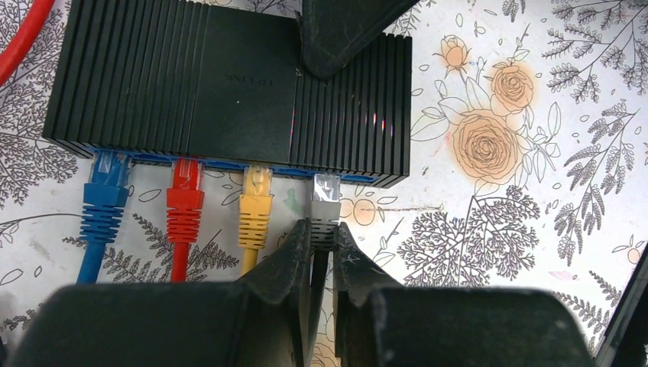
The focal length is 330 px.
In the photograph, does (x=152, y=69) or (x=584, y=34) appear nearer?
(x=152, y=69)

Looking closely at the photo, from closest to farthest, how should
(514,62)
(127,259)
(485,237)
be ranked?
(127,259) → (485,237) → (514,62)

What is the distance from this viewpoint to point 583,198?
0.182 meters

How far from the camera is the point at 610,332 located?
6.75 inches

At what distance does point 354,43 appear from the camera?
0.405 ft

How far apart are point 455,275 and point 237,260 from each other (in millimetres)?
105

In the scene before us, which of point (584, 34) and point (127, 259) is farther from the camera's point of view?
point (584, 34)

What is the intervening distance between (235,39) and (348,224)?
0.095 metres

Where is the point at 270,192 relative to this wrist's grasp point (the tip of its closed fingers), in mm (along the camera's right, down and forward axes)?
(-23, -16, 4)

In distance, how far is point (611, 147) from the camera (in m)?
0.191

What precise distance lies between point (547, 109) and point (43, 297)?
26.4 cm

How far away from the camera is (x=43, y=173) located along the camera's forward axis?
13.9cm

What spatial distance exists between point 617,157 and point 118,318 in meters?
0.251

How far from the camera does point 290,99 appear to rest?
13.5cm

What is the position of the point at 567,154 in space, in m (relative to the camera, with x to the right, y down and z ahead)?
(0.138, -0.019, 0.185)

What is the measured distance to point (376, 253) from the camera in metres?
0.157

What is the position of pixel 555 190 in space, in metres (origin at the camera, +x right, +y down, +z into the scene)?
(0.127, 0.002, 0.180)

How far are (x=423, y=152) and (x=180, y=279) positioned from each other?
129 millimetres

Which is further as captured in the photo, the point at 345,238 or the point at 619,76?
the point at 619,76

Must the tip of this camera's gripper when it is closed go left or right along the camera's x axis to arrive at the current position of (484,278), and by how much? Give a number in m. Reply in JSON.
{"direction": "right", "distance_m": 0.082}

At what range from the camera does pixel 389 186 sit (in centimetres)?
15.8

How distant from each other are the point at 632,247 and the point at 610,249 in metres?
0.015

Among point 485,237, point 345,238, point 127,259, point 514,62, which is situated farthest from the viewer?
point 514,62

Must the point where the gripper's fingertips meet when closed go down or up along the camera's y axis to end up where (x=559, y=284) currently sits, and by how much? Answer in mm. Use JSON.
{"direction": "down", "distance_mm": 32}

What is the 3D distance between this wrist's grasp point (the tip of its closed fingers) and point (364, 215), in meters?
0.023

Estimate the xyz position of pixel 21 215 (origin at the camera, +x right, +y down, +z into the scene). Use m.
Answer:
(-0.126, 0.012, 0.135)

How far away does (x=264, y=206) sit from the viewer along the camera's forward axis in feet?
0.442
